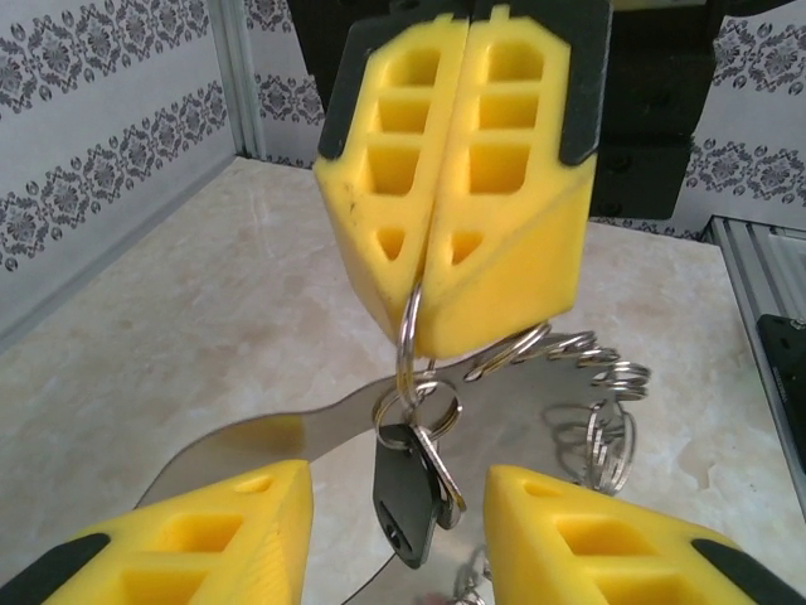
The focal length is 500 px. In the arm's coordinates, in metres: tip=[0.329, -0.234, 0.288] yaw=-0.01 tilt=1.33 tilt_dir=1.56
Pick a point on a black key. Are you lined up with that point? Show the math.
Black key: pixel (406, 504)
Going straight down, the gripper lands at: (394, 565)
Offset right in the picture ≈ 0.002 m
Offset up in the picture ≈ 0.007 m
Picture right, in the arm's axes = (cos(yaw), sin(yaw)) = (cos(-0.01), sin(-0.01)) = (1.000, -0.010)
Picture up, in the arm's axes = (-sin(yaw), cos(yaw)) = (0.010, 1.000)
Move = offset right × picture right + offset up × picture up = 0.002 × (1.000, -0.010) + 0.007 × (0.010, 1.000) = (0.002, 0.007) m
New position = tip + move = (0.329, -0.234) + (0.002, 0.007) = (0.331, -0.227) m
Distance to move = √(0.002² + 0.007²) = 0.007 m
Lined up (within 0.02 m)? 0.007 < 0.02, so yes
